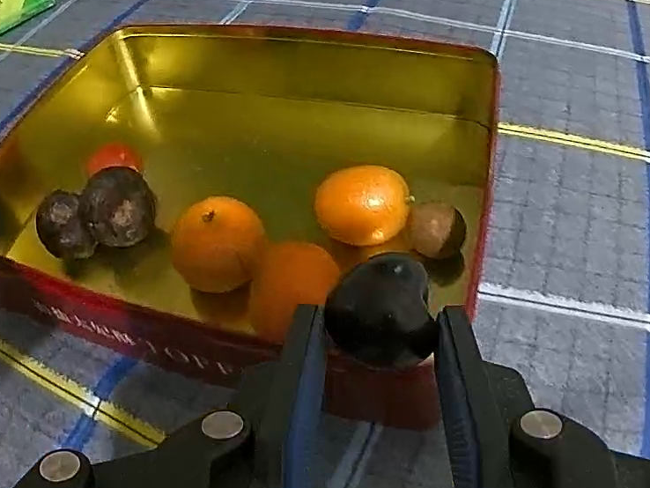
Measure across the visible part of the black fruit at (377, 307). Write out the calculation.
Actual size ~ 2.4 cm
Edges: (368, 259), (388, 366)
Size in the image = sqrt((388 - 368)**2 + (366 - 259)**2) = 109 px
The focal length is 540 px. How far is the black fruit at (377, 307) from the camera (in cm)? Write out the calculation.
Distance = focal length * actual size / size in the image = 540 * 2.4 / 109 = 11.9 cm
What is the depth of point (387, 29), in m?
0.376
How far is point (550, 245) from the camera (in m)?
0.239
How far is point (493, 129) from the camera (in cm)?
21.8
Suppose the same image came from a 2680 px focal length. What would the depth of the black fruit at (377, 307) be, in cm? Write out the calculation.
Distance = focal length * actual size / size in the image = 2680 * 2.4 / 109 = 59.0 cm
